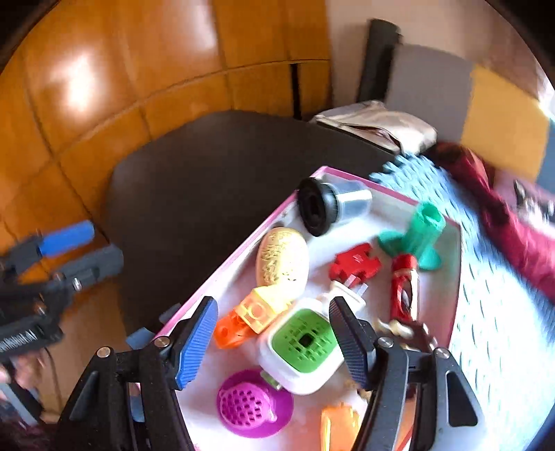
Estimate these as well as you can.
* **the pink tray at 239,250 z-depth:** 0.19m.
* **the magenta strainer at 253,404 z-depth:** 0.10m.
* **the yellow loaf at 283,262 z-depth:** 0.17m.
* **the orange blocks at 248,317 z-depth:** 0.14m.
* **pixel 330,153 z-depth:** 0.37m.
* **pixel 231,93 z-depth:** 0.77m.
